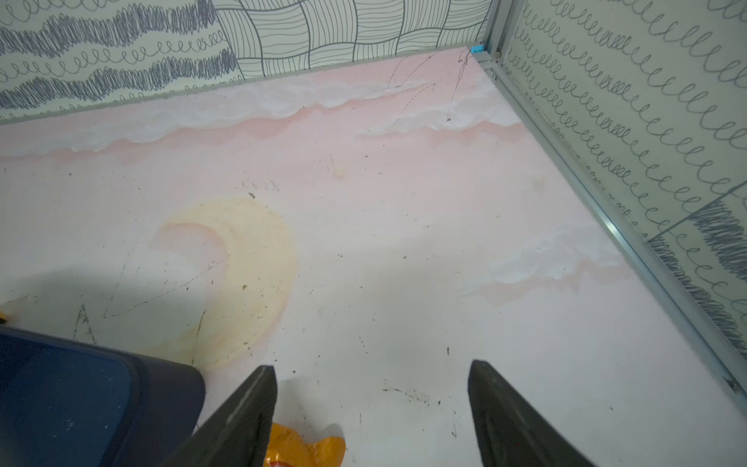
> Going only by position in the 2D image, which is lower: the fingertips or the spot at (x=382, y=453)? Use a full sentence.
In the 2D image, the spot at (x=382, y=453) appears lower than the fingertips.
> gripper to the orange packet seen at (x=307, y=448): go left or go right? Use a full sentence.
With respect to the fingers, the orange packet seen at (x=307, y=448) is located on the left.
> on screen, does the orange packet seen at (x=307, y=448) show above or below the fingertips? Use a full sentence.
The orange packet seen at (x=307, y=448) appears below the fingertips in the image.
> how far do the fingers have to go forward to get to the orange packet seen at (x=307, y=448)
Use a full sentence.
For the fingertips to be even with the orange packet seen at (x=307, y=448), the arm must advance 23 millimeters.
